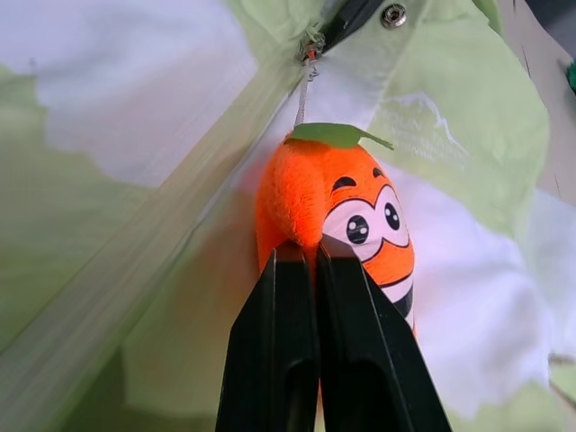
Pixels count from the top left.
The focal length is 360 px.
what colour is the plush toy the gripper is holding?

it's bright orange.

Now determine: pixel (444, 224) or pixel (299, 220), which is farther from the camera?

pixel (444, 224)

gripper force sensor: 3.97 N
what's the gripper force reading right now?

3.97 N

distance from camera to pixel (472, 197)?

roughly 191 mm

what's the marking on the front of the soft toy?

a cartoon face with big eyes

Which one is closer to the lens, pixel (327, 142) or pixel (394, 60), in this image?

pixel (327, 142)

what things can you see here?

a plush toy, pale green and white fabric, a black gripper

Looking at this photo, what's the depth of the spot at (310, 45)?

roughly 182 mm

